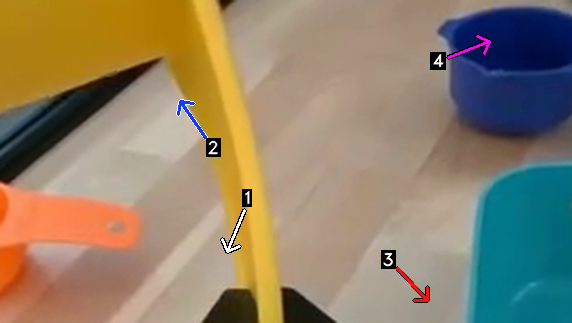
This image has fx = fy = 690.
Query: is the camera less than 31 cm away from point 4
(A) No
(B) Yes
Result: A
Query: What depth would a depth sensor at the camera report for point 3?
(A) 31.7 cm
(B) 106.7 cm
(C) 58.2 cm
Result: A
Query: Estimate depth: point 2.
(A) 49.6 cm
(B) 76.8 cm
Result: A
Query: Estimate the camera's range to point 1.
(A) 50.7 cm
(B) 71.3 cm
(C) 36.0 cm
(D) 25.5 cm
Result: C
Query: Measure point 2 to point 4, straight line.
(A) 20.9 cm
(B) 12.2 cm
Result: A
